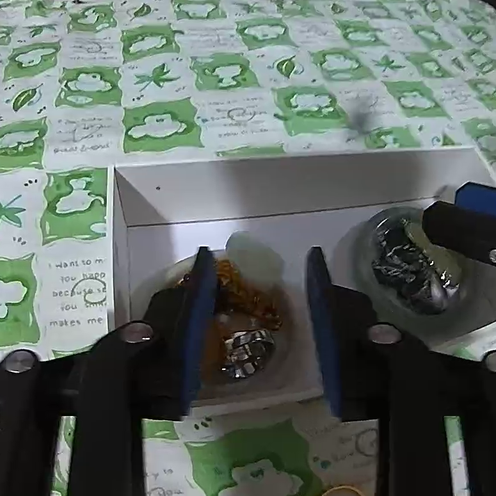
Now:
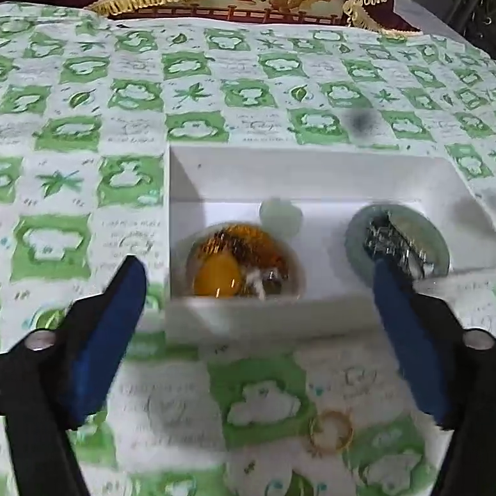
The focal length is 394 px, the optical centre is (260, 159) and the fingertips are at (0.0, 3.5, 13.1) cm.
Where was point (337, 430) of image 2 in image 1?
out of view
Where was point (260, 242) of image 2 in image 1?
[239, 280]
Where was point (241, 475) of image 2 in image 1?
out of view
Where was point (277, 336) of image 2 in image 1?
[270, 402]
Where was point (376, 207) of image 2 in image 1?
[388, 216]
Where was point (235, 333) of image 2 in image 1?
[218, 402]
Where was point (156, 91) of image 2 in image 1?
[113, 78]
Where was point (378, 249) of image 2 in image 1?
[393, 274]
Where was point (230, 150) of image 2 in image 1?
[191, 166]
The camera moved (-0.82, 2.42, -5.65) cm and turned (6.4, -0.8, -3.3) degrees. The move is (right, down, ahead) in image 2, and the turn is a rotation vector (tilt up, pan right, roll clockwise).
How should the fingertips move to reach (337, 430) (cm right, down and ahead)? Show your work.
In image 1: out of view, so can't triangulate
Depth ≈ 14.7 cm
Right of the camera ≈ 3.5 cm
Down from the camera ≈ 12.4 cm
From the fingertips = (right, down, depth) − fingertips = (3.5, 12.4, 14.7) − (0.0, 3.5, 13.1) = (3.5, 8.9, 1.6) cm
Is that point where the fingertips would close? no
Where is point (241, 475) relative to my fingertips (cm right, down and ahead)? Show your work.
In image 1: out of view, so can't triangulate
Depth ≈ 12.5 cm
Right of the camera ≈ -0.8 cm
Down from the camera ≈ 13.2 cm
From the fingertips = (right, down, depth) − fingertips = (-0.8, 13.2, 12.5) − (0.0, 3.5, 13.1) = (-0.8, 9.7, -0.6) cm
Is that point where the fingertips would close? no
